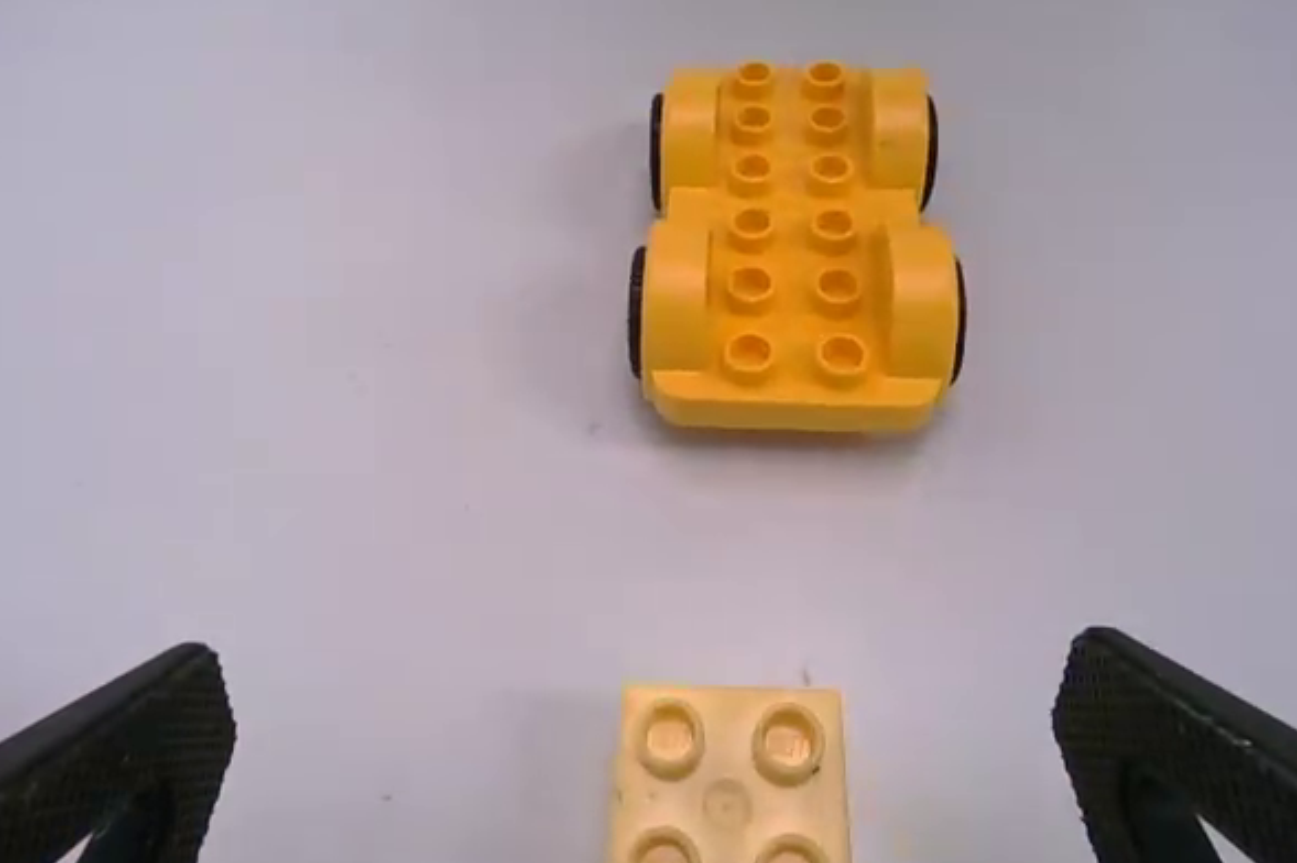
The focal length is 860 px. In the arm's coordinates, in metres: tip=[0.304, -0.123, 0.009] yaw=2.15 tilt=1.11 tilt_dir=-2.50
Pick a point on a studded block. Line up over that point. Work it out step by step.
Studded block: at (729, 804)
Where the gripper would land: (669, 749)
Error right in the picture ~ 0.008 m
Error up in the picture ~ -0.006 m
Picture right, in the arm's axes = (cos(yaw), sin(yaw)) = (cos(2.15), sin(2.15)) = (-0.547, 0.837)
Picture up, in the arm's axes = (-sin(yaw), cos(yaw)) = (-0.837, -0.547)
Move = error right * picture right + error up * picture up = 0.008 * (-0.547, 0.837) + (-0.006) * (-0.837, -0.547) = (0.001, 0.010) m
New position = tip + move = (0.304, -0.123) + (0.001, 0.010) = (0.305, -0.113) m
Distance to move = sqrt(0.001**2 + 0.010**2) = 0.010 m
Already lined up (within 0.02 m)? 0.010 < 0.02, so yes
